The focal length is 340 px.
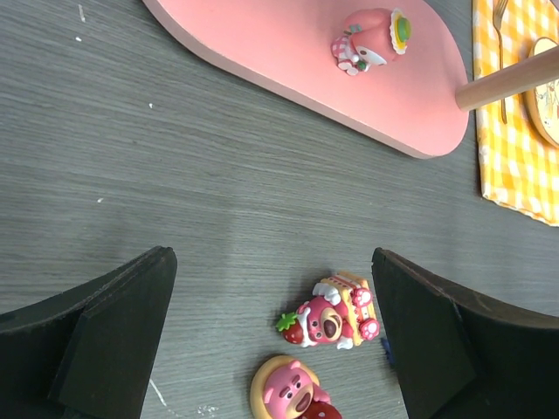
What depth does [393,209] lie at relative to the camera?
358 millimetres

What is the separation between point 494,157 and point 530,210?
12.1 cm

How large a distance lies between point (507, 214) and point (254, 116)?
424 mm

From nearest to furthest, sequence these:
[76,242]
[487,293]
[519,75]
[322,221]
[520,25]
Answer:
1. [76,242]
2. [322,221]
3. [519,75]
4. [487,293]
5. [520,25]

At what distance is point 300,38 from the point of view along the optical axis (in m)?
0.272

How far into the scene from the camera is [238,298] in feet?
0.830

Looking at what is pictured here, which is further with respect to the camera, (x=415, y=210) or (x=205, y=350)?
(x=415, y=210)

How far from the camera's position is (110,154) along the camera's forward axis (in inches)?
8.45

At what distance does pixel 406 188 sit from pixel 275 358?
0.229 m

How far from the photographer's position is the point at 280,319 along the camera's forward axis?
0.270m

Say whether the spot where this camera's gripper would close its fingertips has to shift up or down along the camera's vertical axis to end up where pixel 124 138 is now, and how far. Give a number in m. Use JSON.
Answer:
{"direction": "up", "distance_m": 0.065}

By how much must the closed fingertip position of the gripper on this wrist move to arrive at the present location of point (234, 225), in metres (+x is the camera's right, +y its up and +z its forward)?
(-0.031, 0.008, 0.107)

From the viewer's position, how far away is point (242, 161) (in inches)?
10.45

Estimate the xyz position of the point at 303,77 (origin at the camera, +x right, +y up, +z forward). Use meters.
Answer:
(0.018, 0.106, 0.270)

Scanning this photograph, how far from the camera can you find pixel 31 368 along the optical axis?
6.3 cm

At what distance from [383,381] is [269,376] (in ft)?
0.468

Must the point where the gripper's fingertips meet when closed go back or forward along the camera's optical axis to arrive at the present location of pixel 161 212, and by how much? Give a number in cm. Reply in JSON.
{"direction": "forward", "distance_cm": 7.9}

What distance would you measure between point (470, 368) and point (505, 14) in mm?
677

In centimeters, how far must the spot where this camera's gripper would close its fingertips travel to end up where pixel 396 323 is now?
5.7

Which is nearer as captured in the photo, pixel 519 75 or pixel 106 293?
pixel 106 293

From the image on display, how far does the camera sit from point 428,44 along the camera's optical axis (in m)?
0.372

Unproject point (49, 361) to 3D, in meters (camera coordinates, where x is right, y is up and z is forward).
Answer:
(-0.046, -0.030, 0.067)

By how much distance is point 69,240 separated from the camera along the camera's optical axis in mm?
198

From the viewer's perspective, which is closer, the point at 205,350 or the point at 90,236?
the point at 90,236

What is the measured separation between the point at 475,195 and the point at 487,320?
1.459ft

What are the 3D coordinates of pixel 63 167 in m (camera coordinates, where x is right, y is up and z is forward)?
(-0.128, 0.026, 0.200)

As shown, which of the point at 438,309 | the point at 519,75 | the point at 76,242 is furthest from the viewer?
the point at 519,75
